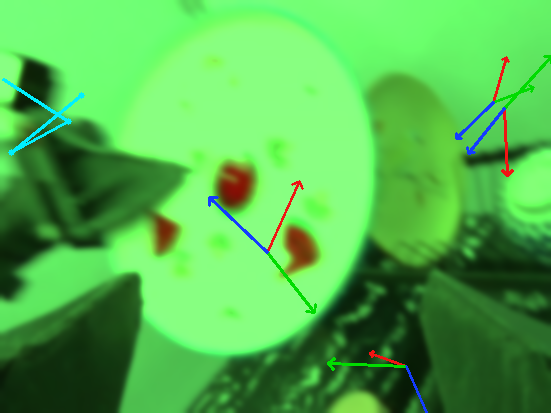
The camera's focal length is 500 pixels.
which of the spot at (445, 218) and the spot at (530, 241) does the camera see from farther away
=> the spot at (445, 218)
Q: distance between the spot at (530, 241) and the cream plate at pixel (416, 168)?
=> 15.4 centimeters
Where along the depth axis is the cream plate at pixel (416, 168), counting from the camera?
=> 54.4 centimeters
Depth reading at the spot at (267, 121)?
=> 28.1 centimeters
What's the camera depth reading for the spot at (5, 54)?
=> 35.7 centimeters
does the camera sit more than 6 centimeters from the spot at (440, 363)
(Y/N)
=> Y
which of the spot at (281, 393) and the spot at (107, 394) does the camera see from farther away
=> the spot at (281, 393)
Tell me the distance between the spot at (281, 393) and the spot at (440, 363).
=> 72.9 centimeters
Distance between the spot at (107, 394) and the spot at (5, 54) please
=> 32.1 centimeters
